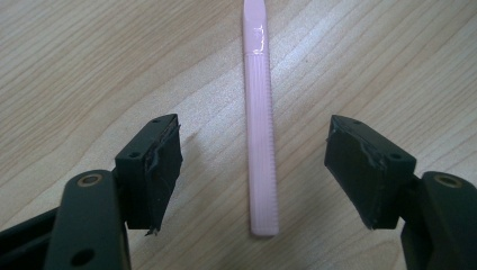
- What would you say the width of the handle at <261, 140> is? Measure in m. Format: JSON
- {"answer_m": 0.011}
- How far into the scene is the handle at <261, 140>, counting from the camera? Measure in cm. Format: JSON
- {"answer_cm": 11.5}
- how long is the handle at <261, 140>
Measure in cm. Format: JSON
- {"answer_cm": 8.5}
